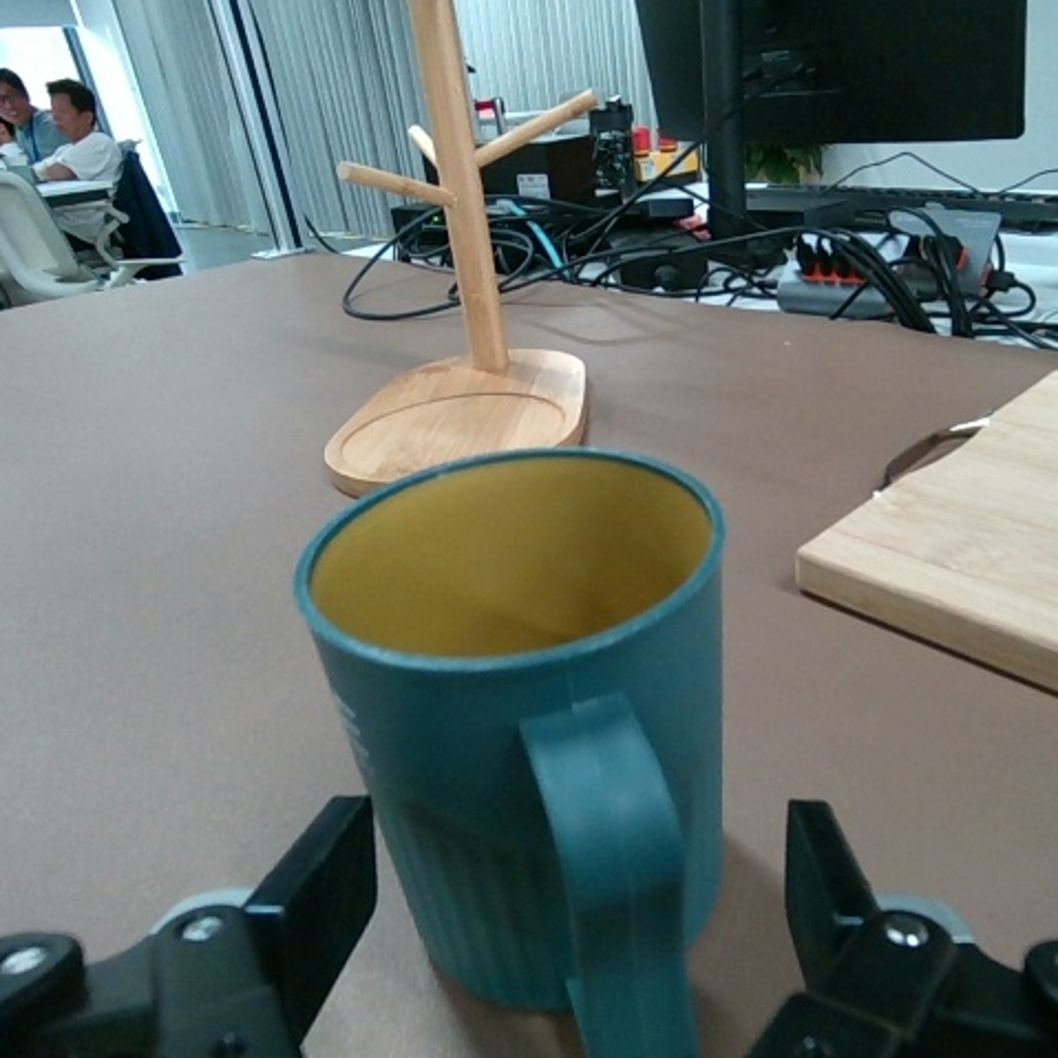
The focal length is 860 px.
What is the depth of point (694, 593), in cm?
14.3
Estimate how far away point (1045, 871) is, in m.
0.200
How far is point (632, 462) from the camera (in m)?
0.179
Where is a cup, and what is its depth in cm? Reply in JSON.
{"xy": [515, 615], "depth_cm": 20.8}
